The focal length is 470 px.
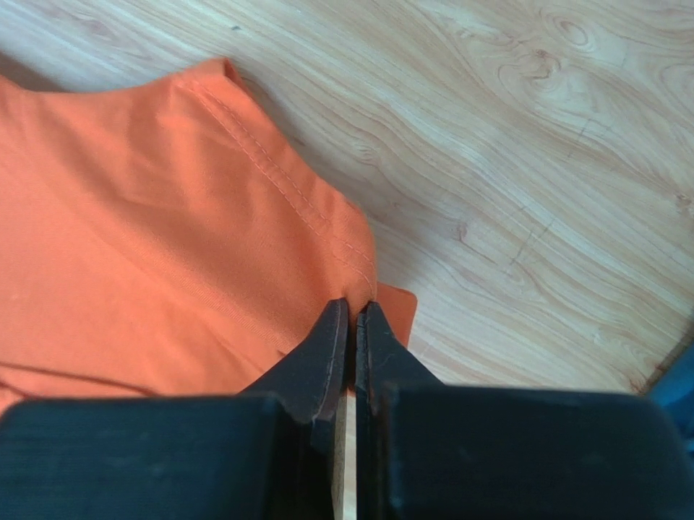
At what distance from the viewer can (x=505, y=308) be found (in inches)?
8.78

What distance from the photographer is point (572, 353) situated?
0.23 m

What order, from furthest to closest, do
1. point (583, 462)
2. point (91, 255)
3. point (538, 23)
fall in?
point (91, 255), point (538, 23), point (583, 462)

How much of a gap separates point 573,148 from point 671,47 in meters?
0.05

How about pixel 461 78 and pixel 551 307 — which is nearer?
pixel 461 78

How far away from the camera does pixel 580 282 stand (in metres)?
0.22

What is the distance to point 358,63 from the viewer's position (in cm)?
19.2

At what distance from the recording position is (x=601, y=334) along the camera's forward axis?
0.743ft

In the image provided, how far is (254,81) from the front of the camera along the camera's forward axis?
0.19 meters

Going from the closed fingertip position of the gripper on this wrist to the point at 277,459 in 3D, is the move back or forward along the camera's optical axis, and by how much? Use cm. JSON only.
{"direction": "back", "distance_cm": 10.8}

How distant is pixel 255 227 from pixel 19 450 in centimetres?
16.9

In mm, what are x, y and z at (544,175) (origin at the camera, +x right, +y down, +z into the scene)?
(87, -38, 204)

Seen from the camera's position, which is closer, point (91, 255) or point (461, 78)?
point (461, 78)

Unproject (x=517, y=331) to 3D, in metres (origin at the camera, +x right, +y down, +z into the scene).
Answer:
(0.084, 0.035, 0.227)

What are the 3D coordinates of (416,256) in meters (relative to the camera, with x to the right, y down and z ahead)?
(0.032, -0.002, 0.216)

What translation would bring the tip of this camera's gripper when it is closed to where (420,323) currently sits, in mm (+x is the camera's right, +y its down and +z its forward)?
(35, 14, 77)

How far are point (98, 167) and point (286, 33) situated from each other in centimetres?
9.7

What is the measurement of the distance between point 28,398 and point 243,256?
0.464 ft

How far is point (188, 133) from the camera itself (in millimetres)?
194

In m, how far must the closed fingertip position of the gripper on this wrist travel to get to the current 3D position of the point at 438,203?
0.08

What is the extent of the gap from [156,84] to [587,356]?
0.24m

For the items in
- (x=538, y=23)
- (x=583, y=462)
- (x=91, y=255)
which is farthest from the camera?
(x=91, y=255)

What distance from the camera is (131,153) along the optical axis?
0.645ft

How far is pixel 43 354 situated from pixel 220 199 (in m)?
0.12

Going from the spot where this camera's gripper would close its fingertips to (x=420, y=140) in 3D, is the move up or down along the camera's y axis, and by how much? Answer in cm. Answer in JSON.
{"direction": "up", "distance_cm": 6.8}

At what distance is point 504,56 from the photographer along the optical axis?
190mm
